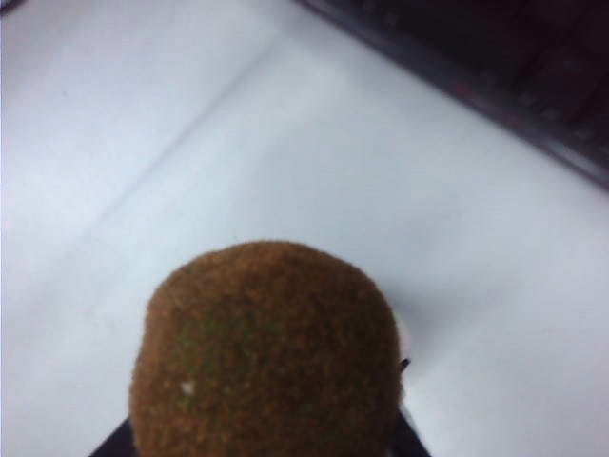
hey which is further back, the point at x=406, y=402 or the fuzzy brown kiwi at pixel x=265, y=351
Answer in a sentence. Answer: That's the point at x=406, y=402.
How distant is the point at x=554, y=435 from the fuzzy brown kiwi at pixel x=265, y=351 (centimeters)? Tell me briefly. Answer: ~16.3 cm
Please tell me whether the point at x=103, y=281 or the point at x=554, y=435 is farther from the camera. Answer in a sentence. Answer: The farther one is the point at x=103, y=281.
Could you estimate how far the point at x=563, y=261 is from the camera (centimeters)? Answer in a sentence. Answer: The camera is 17.8 cm from the point at x=563, y=261.
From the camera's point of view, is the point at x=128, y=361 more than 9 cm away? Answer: Yes.
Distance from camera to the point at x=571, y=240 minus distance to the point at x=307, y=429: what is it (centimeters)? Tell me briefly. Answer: 11.2 cm.
